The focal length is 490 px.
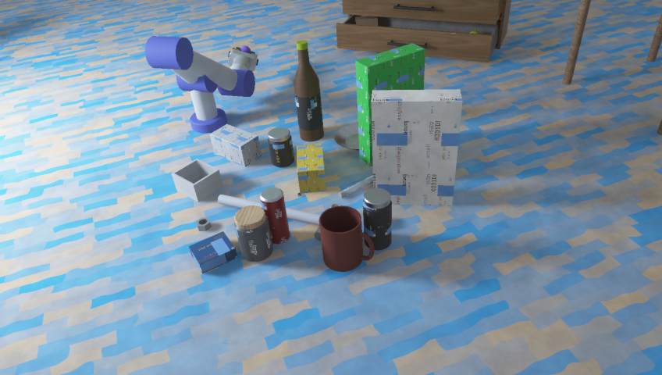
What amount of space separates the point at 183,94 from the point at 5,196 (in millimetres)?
698

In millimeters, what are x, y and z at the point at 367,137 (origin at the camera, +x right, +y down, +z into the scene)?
(99, -137, 1346)

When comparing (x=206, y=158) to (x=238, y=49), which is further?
(x=238, y=49)

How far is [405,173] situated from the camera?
46.83 inches

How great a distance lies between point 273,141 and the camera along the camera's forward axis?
4.486 feet

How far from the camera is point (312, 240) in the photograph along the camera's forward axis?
1.169 meters

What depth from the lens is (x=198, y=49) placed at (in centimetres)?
222.3

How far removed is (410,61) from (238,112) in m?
0.684

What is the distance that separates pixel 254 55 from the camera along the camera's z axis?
178.6cm

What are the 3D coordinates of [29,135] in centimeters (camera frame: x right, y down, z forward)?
(-102.9, -17.7, 168.6)

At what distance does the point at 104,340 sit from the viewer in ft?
3.216

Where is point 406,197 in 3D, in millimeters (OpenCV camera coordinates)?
(188, 24, 1233)

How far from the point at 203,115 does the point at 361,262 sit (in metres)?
0.799

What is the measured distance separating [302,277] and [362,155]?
0.466 m

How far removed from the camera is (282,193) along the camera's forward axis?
3.624ft

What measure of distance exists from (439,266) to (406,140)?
0.963ft

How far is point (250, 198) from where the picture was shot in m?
1.315

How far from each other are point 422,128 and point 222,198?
0.544m

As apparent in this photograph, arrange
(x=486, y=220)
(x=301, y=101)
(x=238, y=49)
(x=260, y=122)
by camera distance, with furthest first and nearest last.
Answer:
(x=238, y=49), (x=260, y=122), (x=301, y=101), (x=486, y=220)

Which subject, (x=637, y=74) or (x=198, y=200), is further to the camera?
(x=637, y=74)

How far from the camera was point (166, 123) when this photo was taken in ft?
5.523

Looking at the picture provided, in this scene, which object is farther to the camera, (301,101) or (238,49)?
(238,49)

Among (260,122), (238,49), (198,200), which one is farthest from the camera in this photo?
(238,49)
